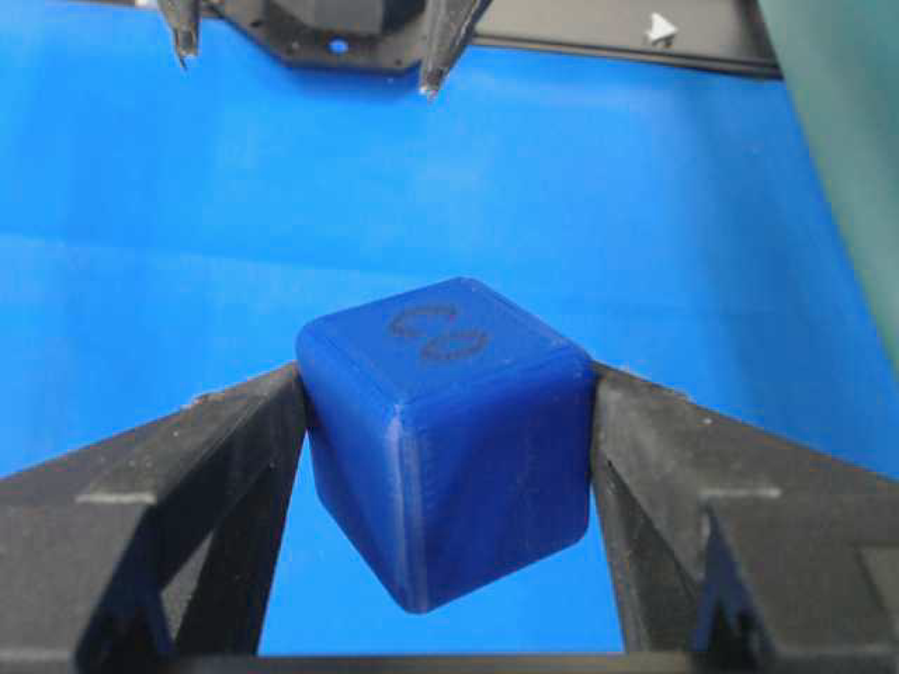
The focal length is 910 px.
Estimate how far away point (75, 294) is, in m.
0.52
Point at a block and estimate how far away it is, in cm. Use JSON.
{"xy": [443, 434], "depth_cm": 13.9}
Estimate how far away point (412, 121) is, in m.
0.65
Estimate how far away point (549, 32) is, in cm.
73.6
